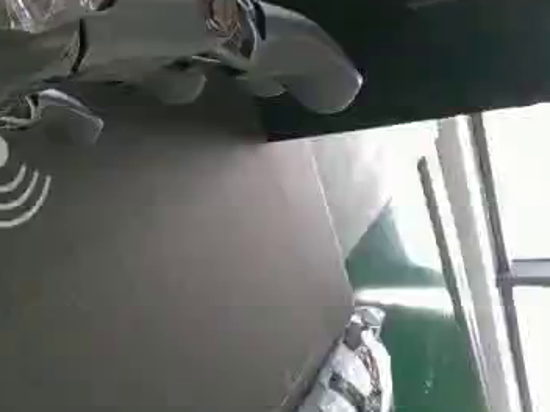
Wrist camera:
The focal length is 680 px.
Give me the range from the camera to the spot at pixel (525, 39). Roughly is fine. Tell me briefly.
Somewhere near 32 cm.

How far does the camera sit from the spot at pixel (366, 50)? Roughly is fine. Answer in a sentence.
It's about 35 cm away.

How far away from the viewer does the spot at pixel (433, 46) sit? Roughly is fine. Tell me briefly.
34 cm from the camera.

Are the camera and the spot at pixel (514, 69) more than 50 cm apart?
No

Can you measure the spot at pixel (433, 46) to the spot at pixel (525, 39)? Roughly is fine. Tell me briefly.
Best guess: 4 cm.

